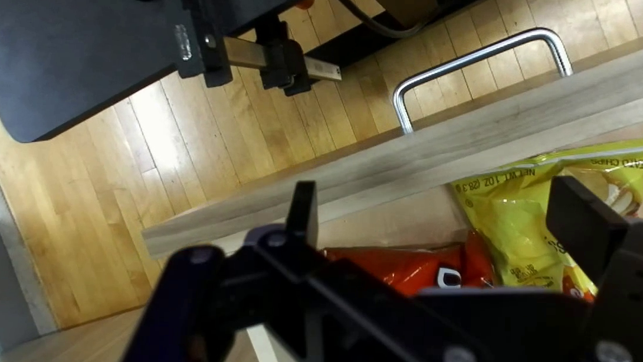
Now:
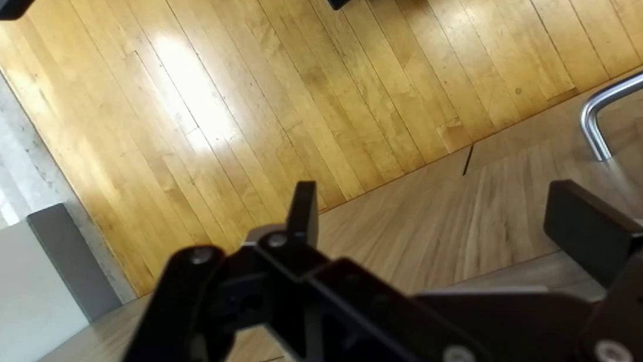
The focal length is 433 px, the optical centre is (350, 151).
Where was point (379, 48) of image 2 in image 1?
[340, 124]
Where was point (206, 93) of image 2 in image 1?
[169, 137]
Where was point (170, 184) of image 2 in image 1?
[115, 218]
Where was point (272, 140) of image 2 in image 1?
[227, 191]
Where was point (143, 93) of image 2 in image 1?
[104, 126]
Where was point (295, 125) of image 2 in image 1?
[252, 181]
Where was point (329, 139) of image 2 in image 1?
hidden
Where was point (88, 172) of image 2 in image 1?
[30, 194]
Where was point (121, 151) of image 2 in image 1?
[70, 178]
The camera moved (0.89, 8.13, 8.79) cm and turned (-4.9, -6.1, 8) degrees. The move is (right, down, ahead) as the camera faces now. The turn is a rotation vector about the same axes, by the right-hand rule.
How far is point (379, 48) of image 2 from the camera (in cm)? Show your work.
Match in image 1: (340, 124)
Lens distortion: small
Without the rotation = (340, 124) rotated by (4.9, 6.1, -8) degrees = (380, 85)
Disparity in y = 85 − 48 = 37 px
Pixels from centre = 85 − 151 = -66 px
Depth = (focal length × move down − pixels from centre × move ahead) / disparity = (433 × 8.13 − (-66) × 8.79) / 37 = (3520.29 − (-580.14)) / 37 = 4100.43 / 37 = 110.8 cm
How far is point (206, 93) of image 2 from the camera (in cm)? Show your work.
Match in image 1: (169, 137)
Lens distortion: small
Without the rotation = (169, 137) rotated by (4.9, 6.1, -8) degrees = (218, 122)
Disparity in y = 122 − 93 = 29 px
Pixels from centre = 122 − 151 = -29 px
Depth = (focal length × move down − pixels from centre × move ahead) / disparity = (433 × 8.13 − (-29) × 8.79) / 29 = (3520.29 − (-254.91)) / 29 = 3775.2 / 29 = 130.2 cm
